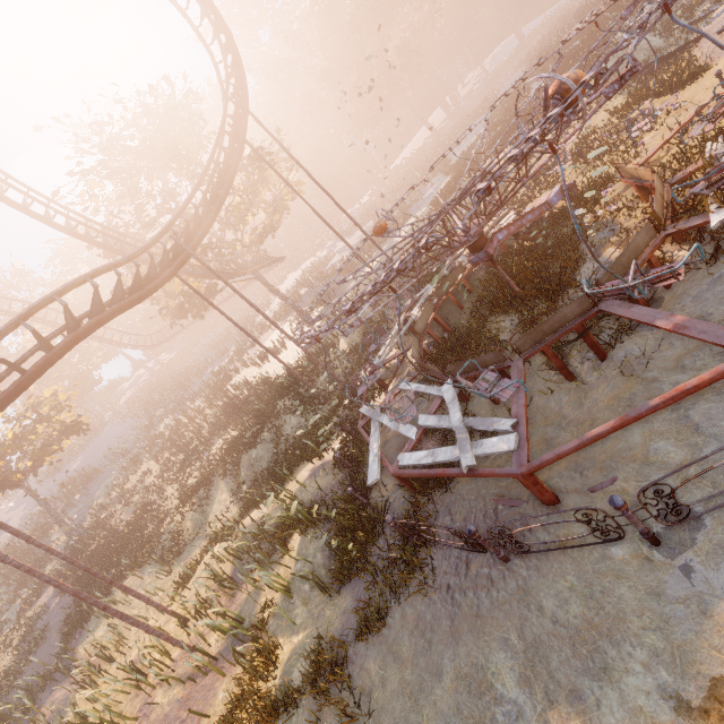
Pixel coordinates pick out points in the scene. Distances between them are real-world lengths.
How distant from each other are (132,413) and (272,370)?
2920 centimetres

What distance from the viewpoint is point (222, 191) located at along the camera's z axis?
54.6 feet

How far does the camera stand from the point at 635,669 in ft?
12.5

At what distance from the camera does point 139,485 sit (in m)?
28.8

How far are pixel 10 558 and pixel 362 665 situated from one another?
911 cm

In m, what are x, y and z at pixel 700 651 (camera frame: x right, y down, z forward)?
(3.33, 2.84, 3.56)

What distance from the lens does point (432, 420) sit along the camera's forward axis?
8078 mm

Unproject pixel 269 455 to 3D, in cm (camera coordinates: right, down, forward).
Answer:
(-471, 477, 1850)

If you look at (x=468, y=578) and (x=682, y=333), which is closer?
(x=682, y=333)

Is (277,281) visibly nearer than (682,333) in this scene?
No

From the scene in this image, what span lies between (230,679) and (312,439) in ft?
24.8

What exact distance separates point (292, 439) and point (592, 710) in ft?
50.2

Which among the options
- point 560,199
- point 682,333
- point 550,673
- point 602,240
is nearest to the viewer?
point 550,673

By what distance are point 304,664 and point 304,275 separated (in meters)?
45.1

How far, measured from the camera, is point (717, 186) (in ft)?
17.9

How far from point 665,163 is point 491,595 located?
439 inches

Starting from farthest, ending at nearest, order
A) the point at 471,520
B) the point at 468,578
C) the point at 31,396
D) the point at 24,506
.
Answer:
1. the point at 24,506
2. the point at 31,396
3. the point at 471,520
4. the point at 468,578

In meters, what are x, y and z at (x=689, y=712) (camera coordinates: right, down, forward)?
(3.04, 3.25, 3.36)

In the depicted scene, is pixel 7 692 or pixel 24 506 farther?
pixel 24 506

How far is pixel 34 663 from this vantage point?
58.2 feet

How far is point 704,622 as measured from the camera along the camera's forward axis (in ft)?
12.0

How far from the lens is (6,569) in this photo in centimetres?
2962

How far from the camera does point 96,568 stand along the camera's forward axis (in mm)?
20766
